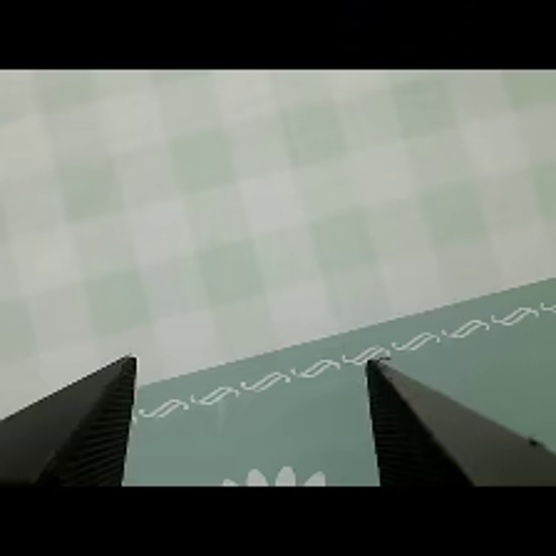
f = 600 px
Input: Checking: how far is pixel [170, 400] from my camera right now? [cm]
Output: around 39.4 centimeters
Input: Need depth of pixel [343, 343] from the camera. [cm]
Output: around 40.0 centimeters
Input: Pixel [343, 343] to pixel [547, 179], how far? [cm]
Output: around 18.1 centimeters
